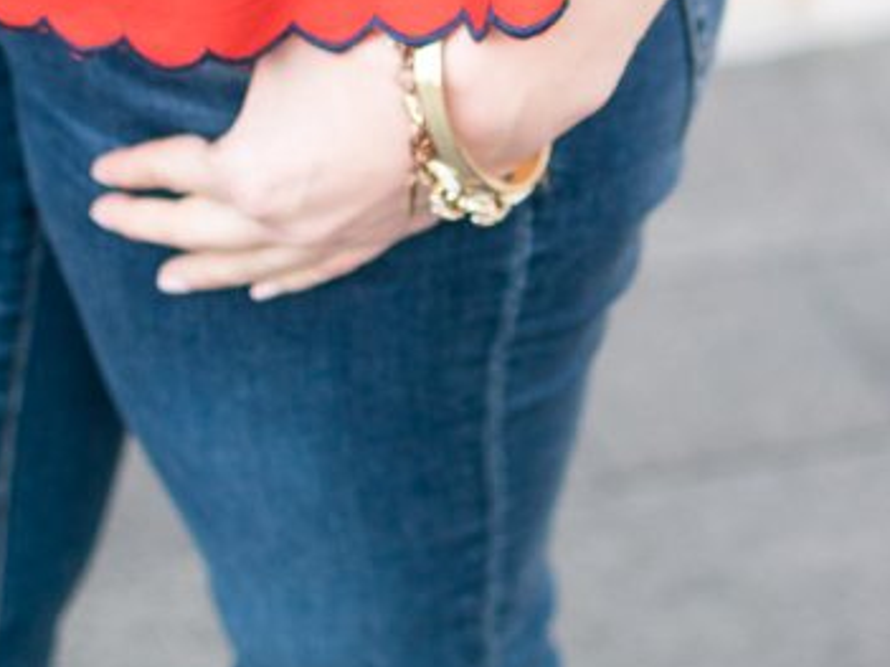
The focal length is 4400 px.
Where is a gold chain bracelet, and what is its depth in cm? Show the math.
Location: (447, 150)
Edge pixels: (396, 41), (493, 221)
Apparent size = √((493 − 396)² + (221 − 41)²) = 204 px
Actual size ≈ 6.5 cm
Distance = focal length × actual size / apparent size = 4400 × 6.5 / 204 = 140.2 cm
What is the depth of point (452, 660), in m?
1.547
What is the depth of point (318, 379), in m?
1.478
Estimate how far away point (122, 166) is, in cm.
144.1
